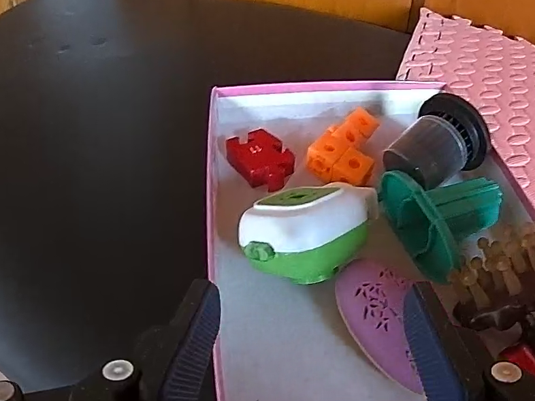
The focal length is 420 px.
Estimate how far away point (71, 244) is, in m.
0.264
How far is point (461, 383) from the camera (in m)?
0.073
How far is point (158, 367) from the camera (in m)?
0.075
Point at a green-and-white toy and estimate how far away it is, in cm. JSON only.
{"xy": [303, 233], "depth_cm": 18.3}
